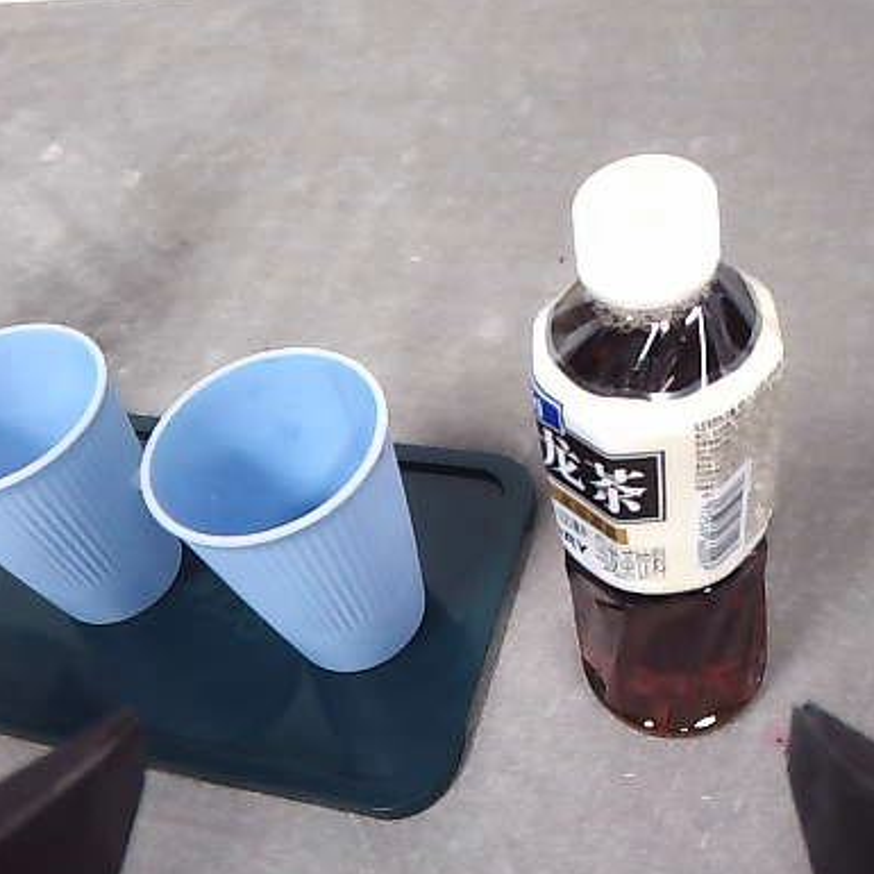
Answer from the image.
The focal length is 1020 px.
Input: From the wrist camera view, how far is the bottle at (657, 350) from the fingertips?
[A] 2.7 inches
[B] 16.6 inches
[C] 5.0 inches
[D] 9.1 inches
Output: [C] 5.0 inches
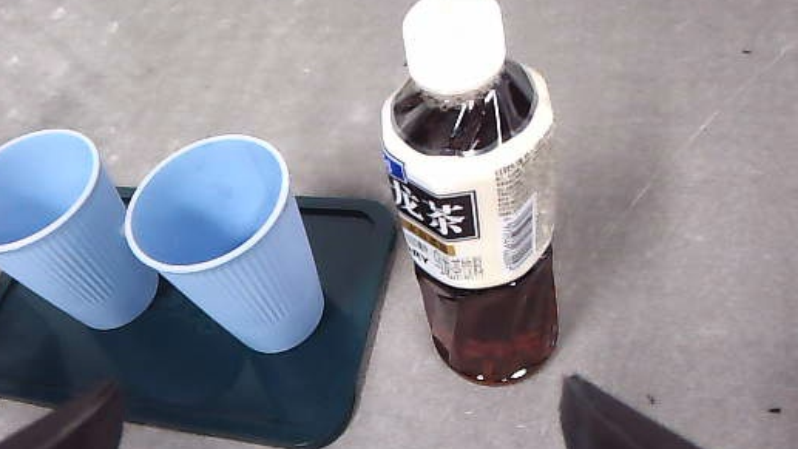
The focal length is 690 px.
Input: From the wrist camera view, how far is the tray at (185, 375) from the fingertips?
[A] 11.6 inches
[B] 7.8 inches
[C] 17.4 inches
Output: [A] 11.6 inches
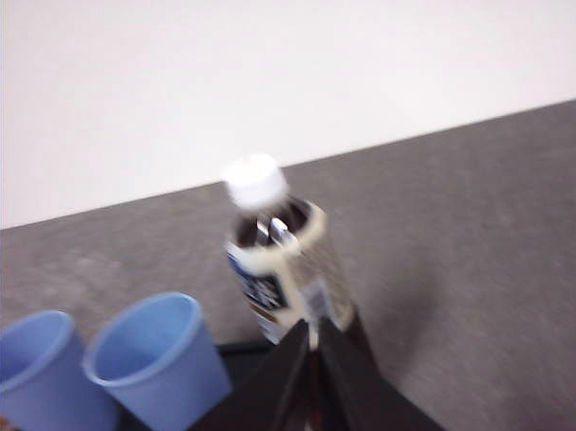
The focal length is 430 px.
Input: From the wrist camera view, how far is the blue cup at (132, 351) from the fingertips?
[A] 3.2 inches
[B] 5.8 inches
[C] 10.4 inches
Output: [C] 10.4 inches
